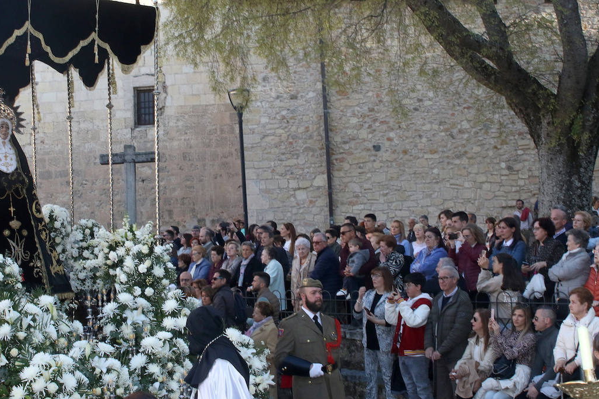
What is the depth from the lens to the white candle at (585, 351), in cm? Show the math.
Edges: (583, 326), (587, 370)
True span parallel to the image plane ~ 16.0 cm
Span in the image = sqrt((587 - 583)**2 + (370 - 326)**2) = 44 px
Focal length ~ 740 px
Depth = focal length * true span / span in the image = 740 * 16.0 / 44 = 269.1 cm
